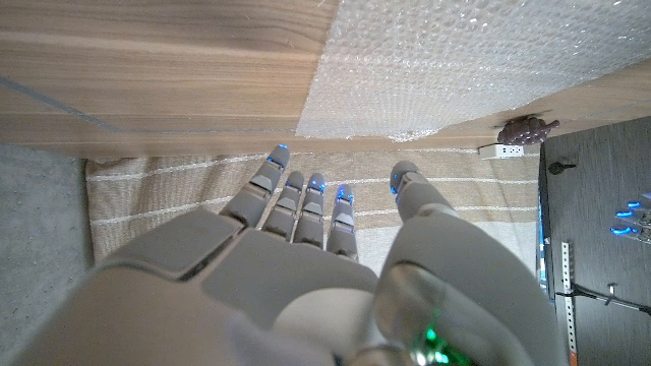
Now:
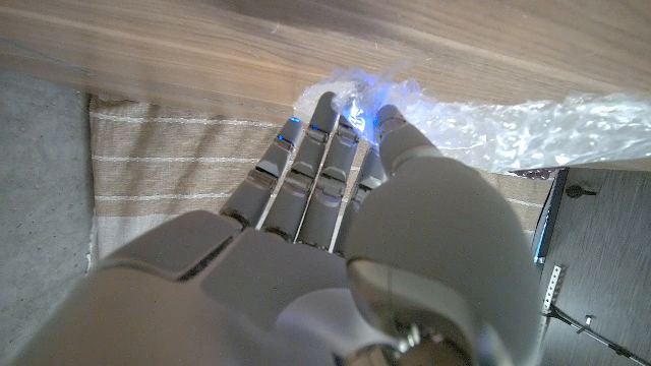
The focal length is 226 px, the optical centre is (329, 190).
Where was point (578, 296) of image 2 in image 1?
[593, 267]
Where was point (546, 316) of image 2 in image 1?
[570, 296]
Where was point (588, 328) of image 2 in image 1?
[614, 297]
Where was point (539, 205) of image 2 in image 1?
[535, 181]
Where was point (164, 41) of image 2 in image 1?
[202, 47]
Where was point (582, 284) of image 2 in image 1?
[592, 253]
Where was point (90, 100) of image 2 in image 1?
[85, 165]
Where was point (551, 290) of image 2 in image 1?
[566, 268]
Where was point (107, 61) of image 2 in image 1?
[128, 97]
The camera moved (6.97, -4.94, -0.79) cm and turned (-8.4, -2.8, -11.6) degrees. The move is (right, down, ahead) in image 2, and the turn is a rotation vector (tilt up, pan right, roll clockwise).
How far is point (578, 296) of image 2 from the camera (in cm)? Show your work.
Match in image 1: (593, 267)
Lens distortion: small, but non-square pixels can throw off triangulation
Depth by eye ~ 156.9 cm
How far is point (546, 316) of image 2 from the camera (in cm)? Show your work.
Match in image 1: (570, 296)
Lens distortion: small, but non-square pixels can throw off triangulation
Depth by eye ~ 171.0 cm
